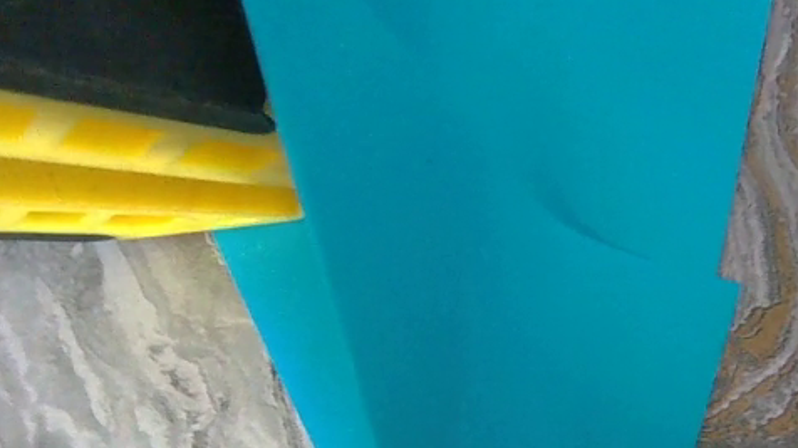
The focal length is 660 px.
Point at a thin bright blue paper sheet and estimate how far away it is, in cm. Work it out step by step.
Pixel: (510, 94)
Edge pixels: (253, 315), (729, 317)
Apparent span = √((729 - 253)² + (317 - 315)²) = 476 px
Actual span ≈ 7.9 cm
Depth = focal length × actual span / apparent span = 660 × 7.9 / 476 = 11.0 cm
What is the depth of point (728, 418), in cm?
9.9
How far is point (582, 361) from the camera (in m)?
0.097
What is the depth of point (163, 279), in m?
0.119
